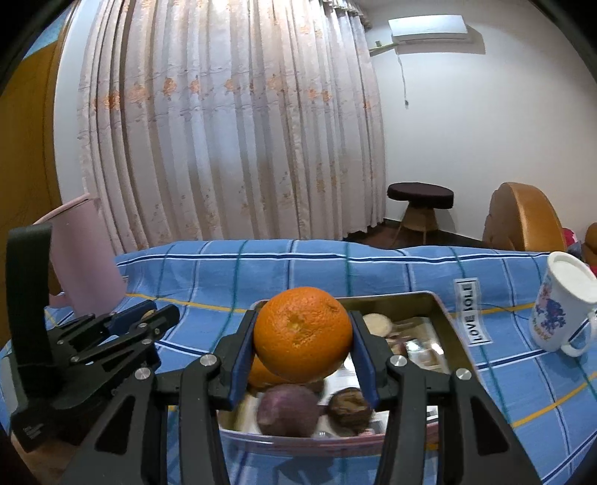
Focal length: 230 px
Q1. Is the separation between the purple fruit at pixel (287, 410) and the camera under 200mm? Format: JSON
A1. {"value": true}

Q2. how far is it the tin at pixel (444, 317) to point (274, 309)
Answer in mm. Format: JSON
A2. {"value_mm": 184}

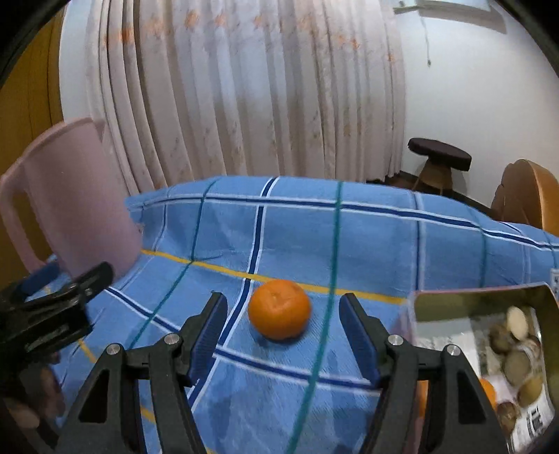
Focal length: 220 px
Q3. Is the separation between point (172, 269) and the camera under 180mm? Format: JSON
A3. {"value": false}

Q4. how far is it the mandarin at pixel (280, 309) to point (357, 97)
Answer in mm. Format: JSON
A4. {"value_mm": 1637}

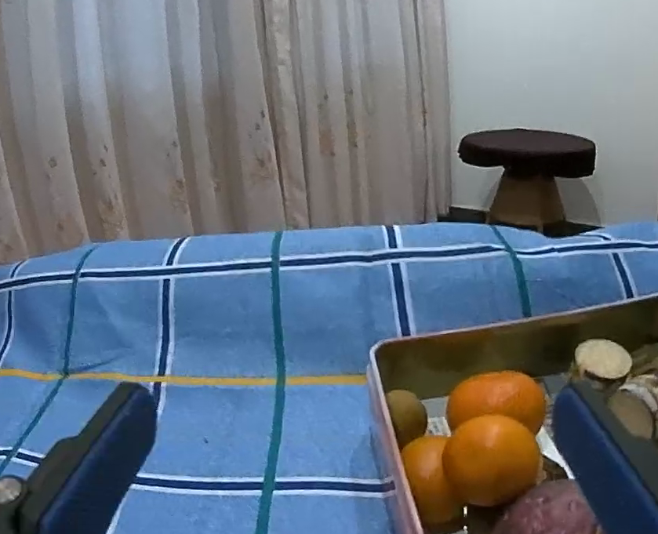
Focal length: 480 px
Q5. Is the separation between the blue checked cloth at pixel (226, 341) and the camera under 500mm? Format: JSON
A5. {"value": true}

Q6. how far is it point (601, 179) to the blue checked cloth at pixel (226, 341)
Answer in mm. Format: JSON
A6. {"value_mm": 2418}

